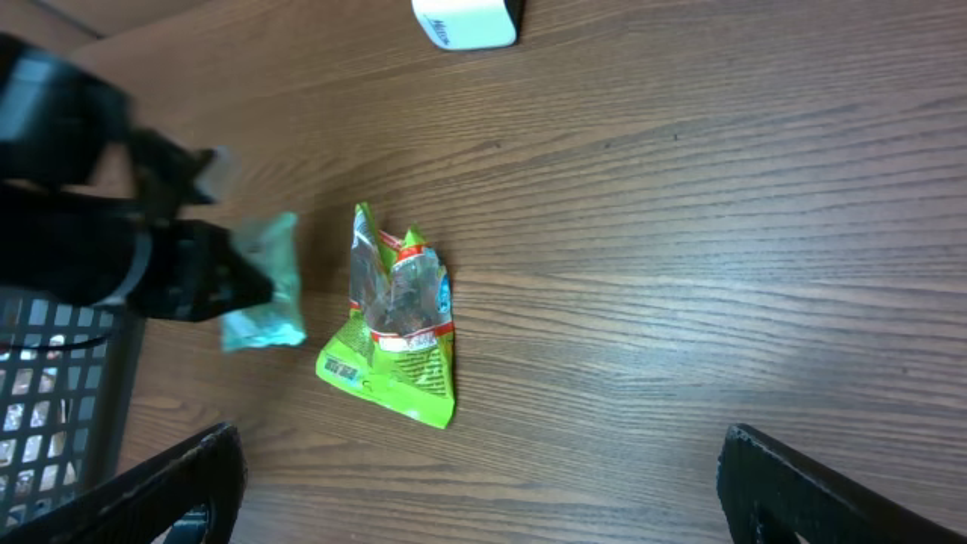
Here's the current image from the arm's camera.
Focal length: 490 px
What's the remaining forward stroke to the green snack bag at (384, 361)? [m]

approx. 0.269 meters

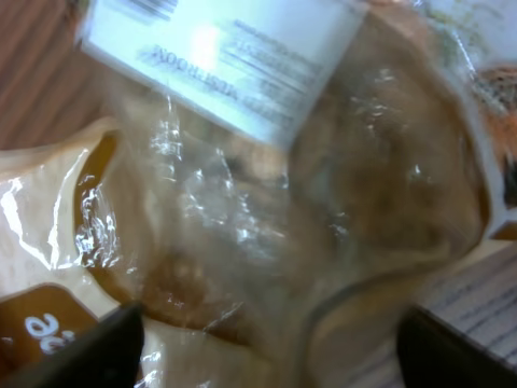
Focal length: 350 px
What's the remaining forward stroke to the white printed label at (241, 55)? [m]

approx. 0.063 meters

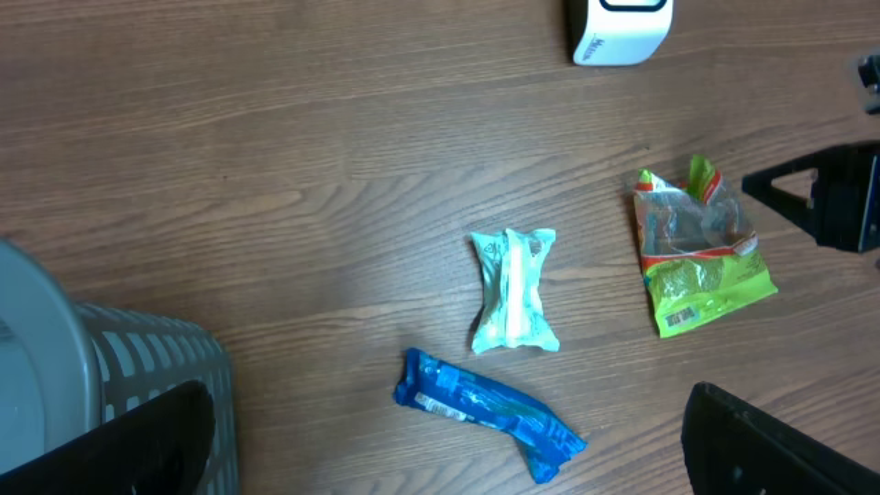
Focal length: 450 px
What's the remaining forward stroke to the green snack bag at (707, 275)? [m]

approx. 0.320 meters

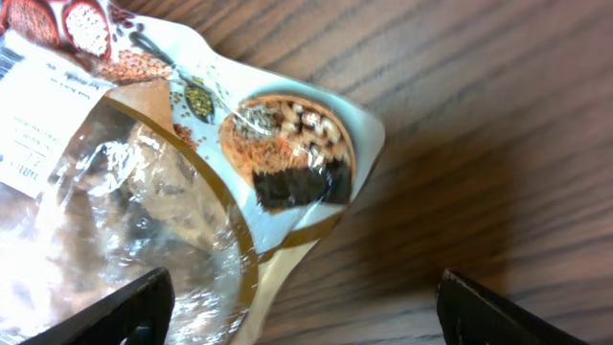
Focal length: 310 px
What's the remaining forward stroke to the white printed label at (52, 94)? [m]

approx. 0.031 meters

